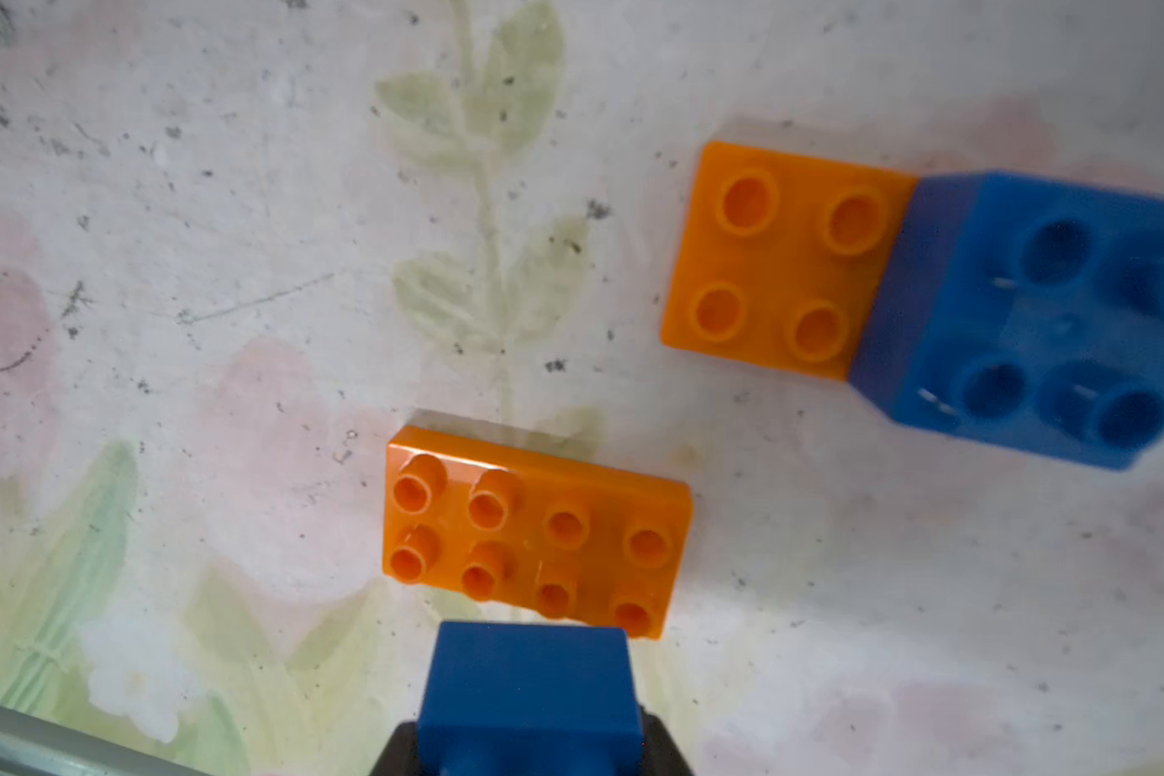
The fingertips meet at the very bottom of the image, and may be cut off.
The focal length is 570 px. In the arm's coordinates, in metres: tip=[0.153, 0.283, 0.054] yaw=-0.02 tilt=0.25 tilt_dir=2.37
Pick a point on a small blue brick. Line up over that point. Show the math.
Small blue brick: at (530, 738)
Where the gripper would land: (523, 750)
Gap right in the image ~ 0.004 m
Gap up in the image ~ 0.014 m
Image right, in the arm's axes = (cos(yaw), sin(yaw)) = (cos(-0.02), sin(-0.02)) = (1.000, -0.020)
Image up, in the arm's axes = (-sin(yaw), cos(yaw)) = (0.020, 1.000)
Move = gap right * image right + gap up * image up = 0.004 * (1.000, -0.020) + 0.014 * (0.020, 1.000) = (0.004, 0.014) m
New position = tip + move = (0.153, 0.283) + (0.004, 0.014) = (0.157, 0.297) m
Length of the move = sqrt(0.004**2 + 0.014**2) = 0.015 m
Lined up before the move (within 0.02 m)? 0.015 < 0.02, so yes
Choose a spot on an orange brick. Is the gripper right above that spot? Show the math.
Orange brick: at (553, 535)
Where the gripper would land: (523, 750)
Gap right in the image ~ 0.001 m
Gap up in the image ~ 0.024 m
Image right, in the arm's axes = (cos(yaw), sin(yaw)) = (cos(-0.02), sin(-0.02)) = (1.000, -0.020)
Image up, in the arm's axes = (-sin(yaw), cos(yaw)) = (0.020, 1.000)
Move = gap right * image right + gap up * image up = 0.001 * (1.000, -0.020) + 0.024 * (0.020, 1.000) = (0.001, 0.024) m
New position = tip + move = (0.153, 0.283) + (0.001, 0.024) = (0.154, 0.307) m
Length of the move = sqrt(0.001**2 + 0.024**2) = 0.024 m
Lined up (within 0.02 m)? 0.024 >= 0.02, so no
